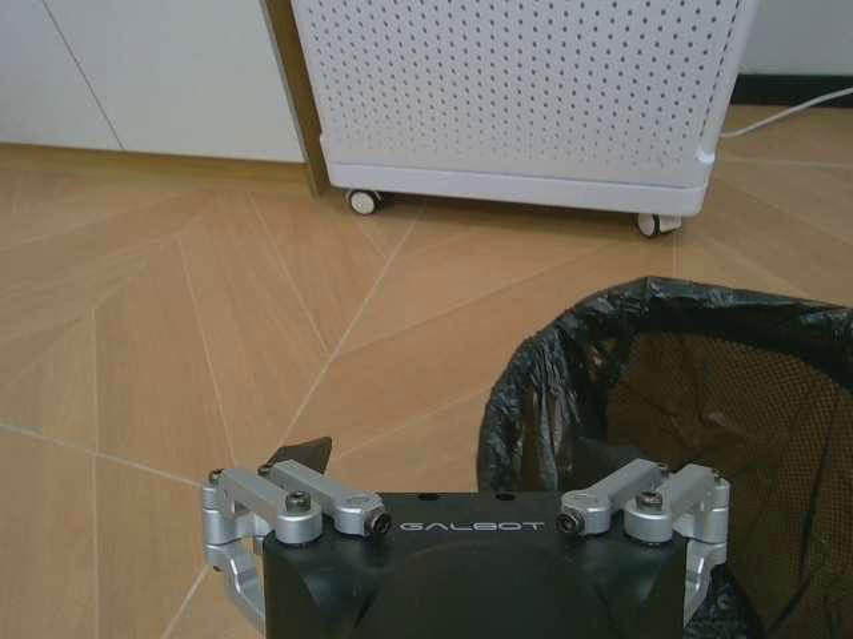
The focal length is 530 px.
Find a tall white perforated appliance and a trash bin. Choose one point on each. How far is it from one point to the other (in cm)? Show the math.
Tall white perforated appliance: pixel (569, 103), depth ≈ 65.2 cm
Trash bin: pixel (671, 372), depth ≈ 33.1 cm
Gap across the image ≈ 30.9 cm
Depth gap = 65.2 − 33.1 = 32.1 cm
Total distance = √(gap across the image² + depth gap²) = √(30.9² + 32.1²) = 44.6 cm
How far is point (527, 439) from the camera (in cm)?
27.6
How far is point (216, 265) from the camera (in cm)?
83.3
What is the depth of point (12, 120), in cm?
104.0
